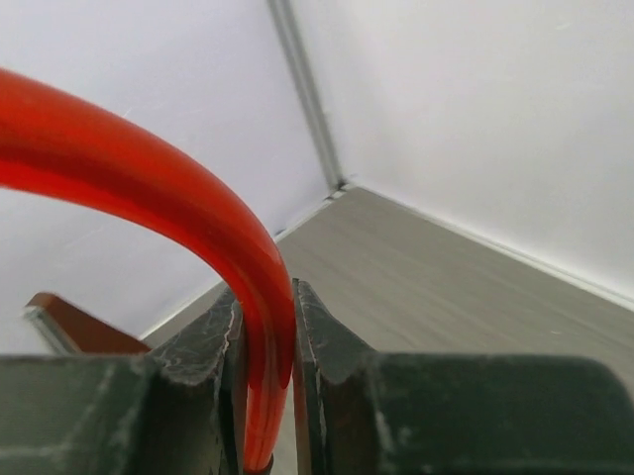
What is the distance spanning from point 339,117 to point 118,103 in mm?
361

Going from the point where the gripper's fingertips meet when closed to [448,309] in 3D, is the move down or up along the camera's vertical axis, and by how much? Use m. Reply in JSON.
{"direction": "down", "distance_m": 0.074}

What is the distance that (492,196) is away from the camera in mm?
585

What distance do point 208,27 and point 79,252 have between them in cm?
39.6

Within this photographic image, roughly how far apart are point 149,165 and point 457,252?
60.1cm

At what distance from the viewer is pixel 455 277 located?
1.953ft

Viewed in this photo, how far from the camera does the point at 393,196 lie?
76.4 cm

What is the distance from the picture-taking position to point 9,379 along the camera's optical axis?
0.103 ft

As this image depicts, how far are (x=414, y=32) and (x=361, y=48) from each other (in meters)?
0.103

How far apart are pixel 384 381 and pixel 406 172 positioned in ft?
2.264

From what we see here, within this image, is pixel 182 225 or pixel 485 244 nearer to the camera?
pixel 182 225

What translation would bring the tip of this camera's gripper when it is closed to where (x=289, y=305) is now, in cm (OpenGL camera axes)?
(0.9, 0.0, 3.9)

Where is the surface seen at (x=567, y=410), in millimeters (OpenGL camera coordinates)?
(19, -13, -33)

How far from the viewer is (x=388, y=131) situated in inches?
26.39

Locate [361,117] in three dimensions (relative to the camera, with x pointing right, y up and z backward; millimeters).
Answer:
(70, 196, -706)

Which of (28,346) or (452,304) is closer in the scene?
(452,304)

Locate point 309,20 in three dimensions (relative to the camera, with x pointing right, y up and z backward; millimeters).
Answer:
(-13, 334, -657)

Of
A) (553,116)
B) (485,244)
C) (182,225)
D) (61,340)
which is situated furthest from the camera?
(485,244)

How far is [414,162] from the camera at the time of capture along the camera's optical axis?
0.668 meters

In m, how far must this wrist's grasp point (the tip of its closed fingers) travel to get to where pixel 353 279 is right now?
0.503

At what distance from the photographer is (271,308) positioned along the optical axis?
0.104 meters

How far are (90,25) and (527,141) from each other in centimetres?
55.7

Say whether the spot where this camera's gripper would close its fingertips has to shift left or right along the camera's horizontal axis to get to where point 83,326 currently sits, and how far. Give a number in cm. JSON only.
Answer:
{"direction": "left", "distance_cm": 27.3}

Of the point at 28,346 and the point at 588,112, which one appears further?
the point at 28,346

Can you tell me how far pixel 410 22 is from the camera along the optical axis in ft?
1.710

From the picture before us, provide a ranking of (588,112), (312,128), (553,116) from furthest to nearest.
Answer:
1. (312,128)
2. (553,116)
3. (588,112)

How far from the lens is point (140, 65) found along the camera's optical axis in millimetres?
588
